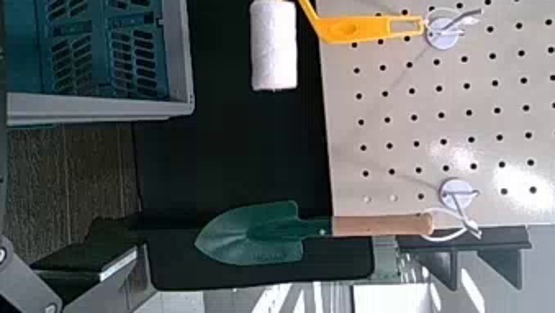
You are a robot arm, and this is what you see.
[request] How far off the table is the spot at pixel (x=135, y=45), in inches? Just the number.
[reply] 5.0
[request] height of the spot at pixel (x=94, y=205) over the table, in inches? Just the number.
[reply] 2.8
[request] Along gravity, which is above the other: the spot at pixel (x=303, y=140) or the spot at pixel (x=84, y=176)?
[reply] spot at pixel (x=84, y=176)
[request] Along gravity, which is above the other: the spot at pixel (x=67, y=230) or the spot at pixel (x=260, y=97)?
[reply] spot at pixel (x=67, y=230)
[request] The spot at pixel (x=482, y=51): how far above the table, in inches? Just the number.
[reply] 1.0
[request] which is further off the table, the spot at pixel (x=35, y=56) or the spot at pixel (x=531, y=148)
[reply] spot at pixel (x=35, y=56)
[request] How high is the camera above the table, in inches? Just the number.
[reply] 16.8
